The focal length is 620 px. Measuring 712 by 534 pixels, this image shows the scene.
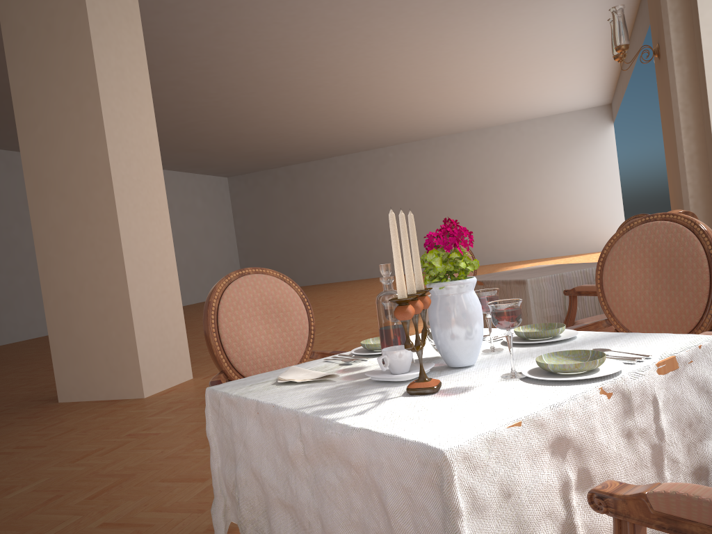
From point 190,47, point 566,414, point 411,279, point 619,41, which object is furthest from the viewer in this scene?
point 190,47

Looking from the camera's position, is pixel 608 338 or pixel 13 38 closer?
pixel 608 338

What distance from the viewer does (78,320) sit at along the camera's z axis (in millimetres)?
5067

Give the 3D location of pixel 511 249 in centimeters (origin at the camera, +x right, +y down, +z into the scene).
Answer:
(457, -74, 1812)

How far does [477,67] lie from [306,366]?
10959 millimetres

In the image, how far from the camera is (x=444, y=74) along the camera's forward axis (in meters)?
11.6

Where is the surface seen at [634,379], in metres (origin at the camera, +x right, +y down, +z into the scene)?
(0.46, 0.18, 1.02)

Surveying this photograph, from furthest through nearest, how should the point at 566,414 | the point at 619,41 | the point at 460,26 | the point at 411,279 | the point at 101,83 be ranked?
the point at 460,26 > the point at 101,83 > the point at 619,41 > the point at 411,279 > the point at 566,414

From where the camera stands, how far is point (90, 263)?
4973 millimetres

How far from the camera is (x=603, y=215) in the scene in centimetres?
1720

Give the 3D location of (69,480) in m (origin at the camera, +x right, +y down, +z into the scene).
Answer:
(-1.41, 1.02, 3.05)

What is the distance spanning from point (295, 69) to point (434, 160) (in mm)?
9260

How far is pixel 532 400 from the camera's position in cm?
94

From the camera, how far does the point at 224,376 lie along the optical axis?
6.31ft

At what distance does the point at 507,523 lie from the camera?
0.83 meters

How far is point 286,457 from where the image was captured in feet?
3.68

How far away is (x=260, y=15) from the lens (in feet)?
25.2

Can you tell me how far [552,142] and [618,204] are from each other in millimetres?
2495

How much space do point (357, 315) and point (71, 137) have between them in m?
4.98

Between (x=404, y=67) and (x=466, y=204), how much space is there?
823cm

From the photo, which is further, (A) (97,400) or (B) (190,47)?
(B) (190,47)

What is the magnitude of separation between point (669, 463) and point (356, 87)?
11.3 metres

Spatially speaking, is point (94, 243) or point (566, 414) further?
point (94, 243)
